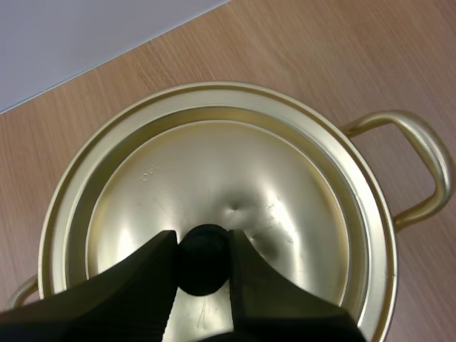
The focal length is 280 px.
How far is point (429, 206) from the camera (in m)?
0.115
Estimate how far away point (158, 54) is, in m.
0.240
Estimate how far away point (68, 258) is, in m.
0.147
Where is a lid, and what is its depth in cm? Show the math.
Pixel: (233, 156)
Endpoints: (62, 179), (390, 222)
Span in the image = sqrt((390 - 62)^2 + (222 - 179)^2) = 331 px
Actual span: about 17.0 cm
Depth = focal length * actual span / span in the image = 280 * 17.0 / 331 = 14.4 cm
